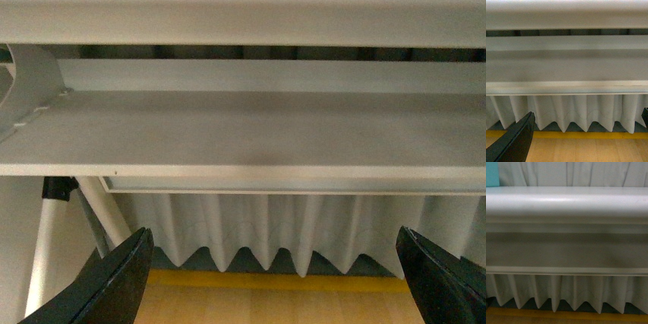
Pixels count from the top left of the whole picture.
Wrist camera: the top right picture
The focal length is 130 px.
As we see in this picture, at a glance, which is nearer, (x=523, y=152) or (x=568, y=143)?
(x=523, y=152)

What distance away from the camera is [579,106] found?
0.776m

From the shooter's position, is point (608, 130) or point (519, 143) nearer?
point (519, 143)

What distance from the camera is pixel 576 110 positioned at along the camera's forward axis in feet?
2.557

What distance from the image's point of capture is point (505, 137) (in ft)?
0.238

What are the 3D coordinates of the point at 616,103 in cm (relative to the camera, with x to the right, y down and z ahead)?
(29.4, 13.6, 78.6)

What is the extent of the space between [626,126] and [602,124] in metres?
0.125

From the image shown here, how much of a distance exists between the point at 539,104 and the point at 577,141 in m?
0.310

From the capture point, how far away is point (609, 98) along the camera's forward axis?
0.756 m

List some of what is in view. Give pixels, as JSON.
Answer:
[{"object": "yellow floor strip", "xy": [575, 134]}]

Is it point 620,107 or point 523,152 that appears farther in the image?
point 620,107

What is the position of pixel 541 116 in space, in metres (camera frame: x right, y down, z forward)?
(-0.142, 0.200, 0.763)

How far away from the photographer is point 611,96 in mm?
756

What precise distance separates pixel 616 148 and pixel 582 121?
0.802 feet

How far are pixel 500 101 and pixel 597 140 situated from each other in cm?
62.7

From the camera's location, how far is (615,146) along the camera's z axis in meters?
0.735

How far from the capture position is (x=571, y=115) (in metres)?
0.762

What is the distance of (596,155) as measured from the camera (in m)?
0.707
